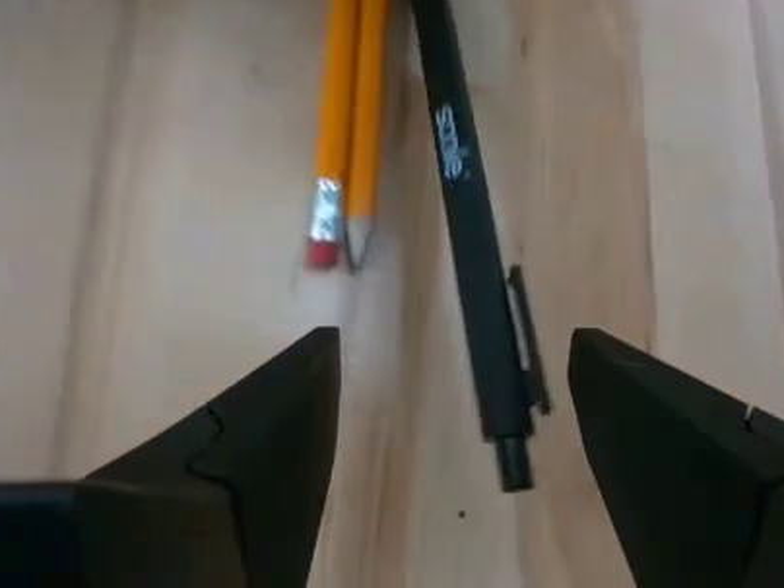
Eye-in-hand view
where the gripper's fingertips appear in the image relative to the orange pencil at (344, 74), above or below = below
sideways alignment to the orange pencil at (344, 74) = 2.5cm to the left
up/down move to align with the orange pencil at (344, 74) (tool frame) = 4.0cm up
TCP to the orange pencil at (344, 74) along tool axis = 7.0cm
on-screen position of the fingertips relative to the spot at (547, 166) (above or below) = below
